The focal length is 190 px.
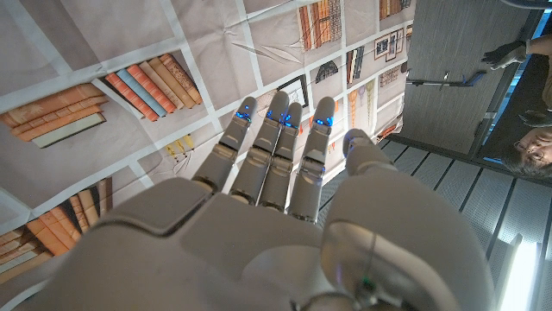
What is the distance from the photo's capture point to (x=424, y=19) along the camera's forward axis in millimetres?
1579

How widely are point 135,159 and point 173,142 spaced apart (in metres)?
0.08

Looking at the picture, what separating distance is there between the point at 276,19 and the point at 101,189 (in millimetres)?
525

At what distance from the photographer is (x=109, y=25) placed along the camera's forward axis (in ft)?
1.03

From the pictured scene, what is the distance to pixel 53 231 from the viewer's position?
0.37m

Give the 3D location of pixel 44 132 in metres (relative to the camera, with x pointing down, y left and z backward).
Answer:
(-0.042, 0.374, -0.314)

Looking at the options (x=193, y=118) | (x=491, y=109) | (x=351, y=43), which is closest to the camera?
(x=193, y=118)

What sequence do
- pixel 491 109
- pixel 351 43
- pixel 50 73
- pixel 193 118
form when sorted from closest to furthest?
pixel 50 73 < pixel 193 118 < pixel 351 43 < pixel 491 109

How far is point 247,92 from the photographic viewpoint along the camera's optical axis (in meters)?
0.49

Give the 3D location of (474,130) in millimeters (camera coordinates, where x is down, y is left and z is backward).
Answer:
(-241, -1754, -1658)

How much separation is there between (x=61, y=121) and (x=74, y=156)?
6.0cm

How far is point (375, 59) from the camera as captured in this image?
770 millimetres

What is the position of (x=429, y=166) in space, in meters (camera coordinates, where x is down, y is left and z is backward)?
(0.053, -1.487, -1.806)

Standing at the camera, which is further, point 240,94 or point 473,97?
point 473,97

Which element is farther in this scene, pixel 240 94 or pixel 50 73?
pixel 240 94

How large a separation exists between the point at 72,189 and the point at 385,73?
1082mm

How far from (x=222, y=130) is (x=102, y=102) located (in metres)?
0.23

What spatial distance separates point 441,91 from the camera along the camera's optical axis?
1692 millimetres

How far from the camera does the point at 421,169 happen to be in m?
1.79

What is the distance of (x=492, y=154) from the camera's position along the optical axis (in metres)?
1.66

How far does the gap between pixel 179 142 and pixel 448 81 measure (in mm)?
2190

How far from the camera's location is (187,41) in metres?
0.38
